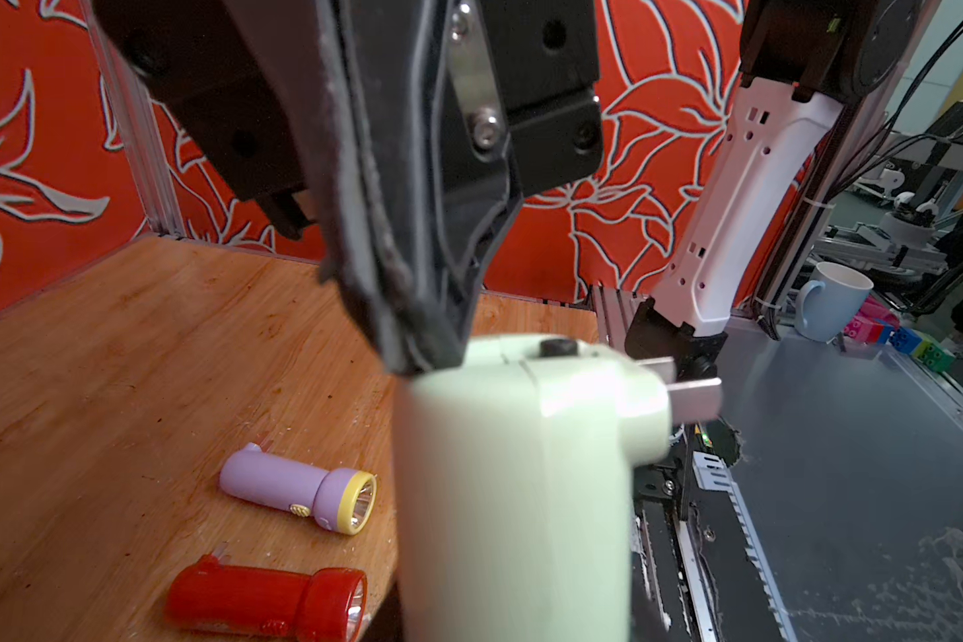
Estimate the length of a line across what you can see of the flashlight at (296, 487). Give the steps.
True size ≈ 12.7 cm
Edges: (222, 469), (372, 507)
Apparent size = √((372 - 222)² + (507 - 469)²) = 155 px
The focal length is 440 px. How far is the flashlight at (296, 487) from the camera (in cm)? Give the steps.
Depth = focal length · true size / apparent size = 440 · 12.7 / 155 = 36.1 cm
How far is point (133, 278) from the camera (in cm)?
59.9
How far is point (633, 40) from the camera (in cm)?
59.6
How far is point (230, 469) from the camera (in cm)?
36.8
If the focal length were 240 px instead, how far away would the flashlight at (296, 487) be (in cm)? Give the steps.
Depth = focal length · true size / apparent size = 240 · 12.7 / 155 = 19.7 cm
